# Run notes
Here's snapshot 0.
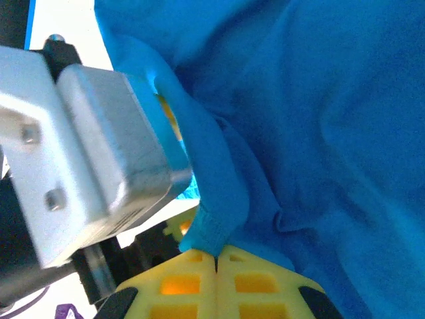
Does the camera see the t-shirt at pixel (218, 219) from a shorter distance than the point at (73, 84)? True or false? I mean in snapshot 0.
False.

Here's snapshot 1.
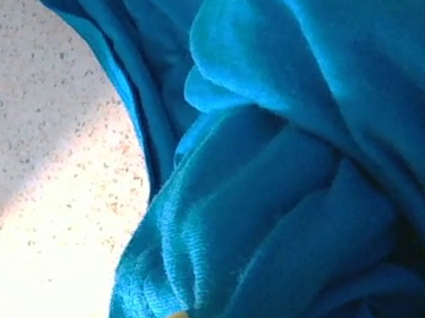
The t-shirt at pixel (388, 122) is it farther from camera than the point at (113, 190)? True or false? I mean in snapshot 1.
False.

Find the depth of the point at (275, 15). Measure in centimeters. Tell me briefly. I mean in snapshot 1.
The point at (275, 15) sits 10.7 centimetres from the camera.

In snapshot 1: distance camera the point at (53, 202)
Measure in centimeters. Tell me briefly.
In camera coordinates, the point at (53, 202) has a depth of 34.3 centimetres.

